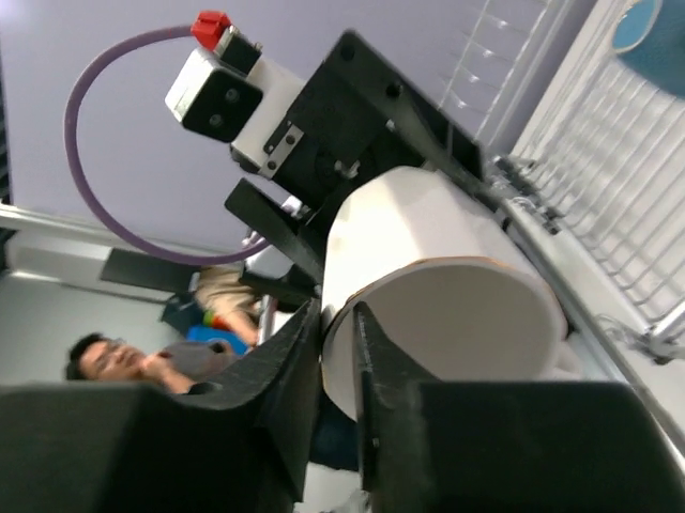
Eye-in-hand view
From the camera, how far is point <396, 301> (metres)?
0.182m.

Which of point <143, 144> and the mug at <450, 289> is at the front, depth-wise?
The mug at <450, 289>.

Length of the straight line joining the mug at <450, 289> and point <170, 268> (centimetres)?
92.2cm.

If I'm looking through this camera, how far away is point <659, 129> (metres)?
0.495m.

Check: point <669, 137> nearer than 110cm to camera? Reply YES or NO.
YES.

